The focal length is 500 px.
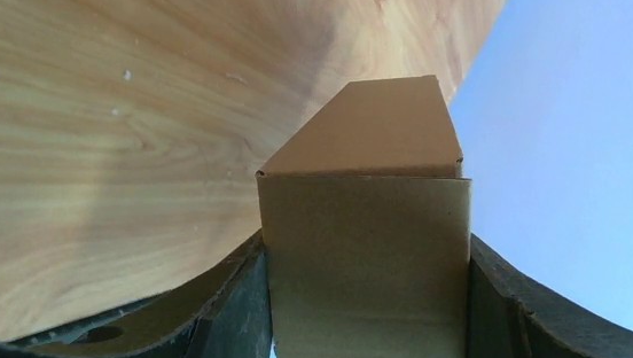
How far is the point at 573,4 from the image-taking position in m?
0.784

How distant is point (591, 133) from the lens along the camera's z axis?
2.536 feet

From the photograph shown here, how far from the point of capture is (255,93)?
0.811 ft

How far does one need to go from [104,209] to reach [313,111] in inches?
6.22

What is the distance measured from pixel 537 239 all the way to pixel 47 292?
77.0cm

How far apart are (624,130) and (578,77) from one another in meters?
0.114

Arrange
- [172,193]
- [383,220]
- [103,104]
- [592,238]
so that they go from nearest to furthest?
[383,220]
[103,104]
[172,193]
[592,238]

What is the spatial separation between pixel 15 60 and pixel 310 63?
0.168 meters

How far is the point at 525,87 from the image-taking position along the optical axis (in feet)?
2.650

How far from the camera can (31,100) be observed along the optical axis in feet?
0.477

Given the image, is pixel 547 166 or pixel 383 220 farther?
pixel 547 166

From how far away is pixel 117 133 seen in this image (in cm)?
18.0

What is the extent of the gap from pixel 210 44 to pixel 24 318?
121 millimetres

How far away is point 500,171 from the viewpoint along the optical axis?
32.30 inches

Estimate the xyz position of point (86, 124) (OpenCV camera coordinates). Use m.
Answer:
(-0.073, -0.017, 0.166)

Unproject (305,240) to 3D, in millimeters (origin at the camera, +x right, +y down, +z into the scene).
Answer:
(-2, 15, 121)

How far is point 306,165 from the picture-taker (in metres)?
0.120

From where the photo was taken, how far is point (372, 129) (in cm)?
15.2

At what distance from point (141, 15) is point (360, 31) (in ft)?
0.605

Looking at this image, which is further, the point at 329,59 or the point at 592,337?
the point at 329,59

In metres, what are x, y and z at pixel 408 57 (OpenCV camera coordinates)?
(0.085, -0.111, 0.449)

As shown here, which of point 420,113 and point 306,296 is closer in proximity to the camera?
point 306,296

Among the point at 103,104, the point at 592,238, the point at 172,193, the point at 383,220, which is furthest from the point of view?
the point at 592,238
